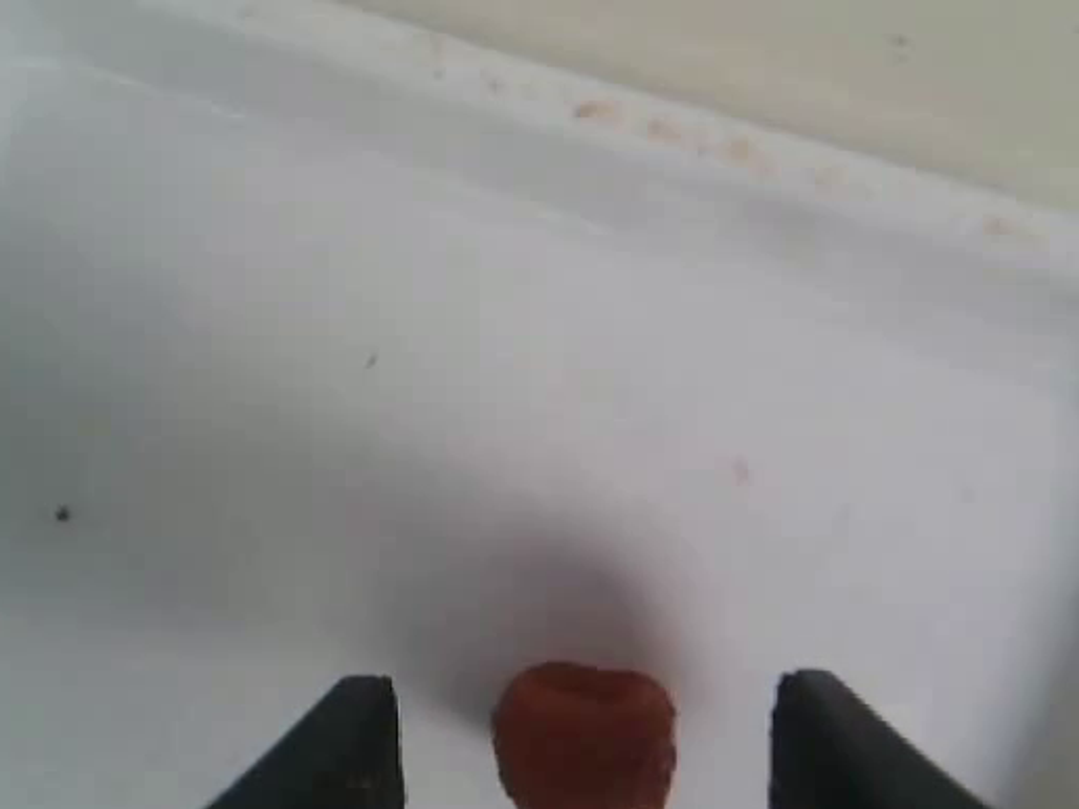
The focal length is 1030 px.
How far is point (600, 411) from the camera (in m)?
0.14
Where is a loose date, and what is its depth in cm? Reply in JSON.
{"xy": [583, 749], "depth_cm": 12.6}
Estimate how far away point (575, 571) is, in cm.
14.2
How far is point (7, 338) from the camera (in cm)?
15.2
